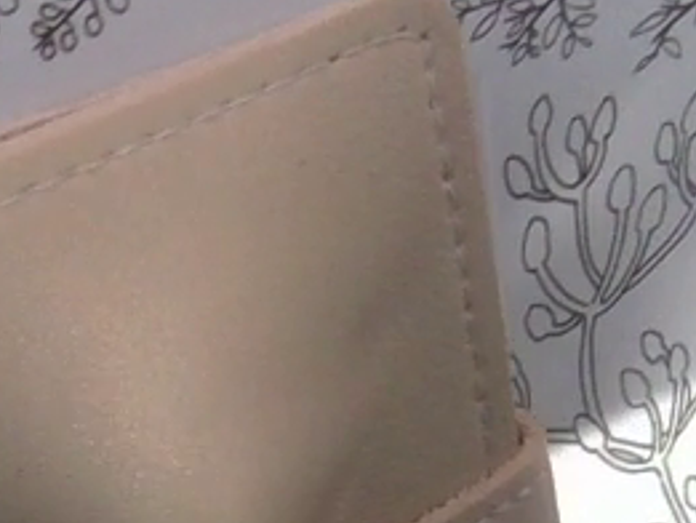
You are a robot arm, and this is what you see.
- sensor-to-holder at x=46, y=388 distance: 7.9 cm
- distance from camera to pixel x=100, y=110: 8.0 cm
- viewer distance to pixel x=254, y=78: 8.4 cm
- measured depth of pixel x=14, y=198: 7.5 cm
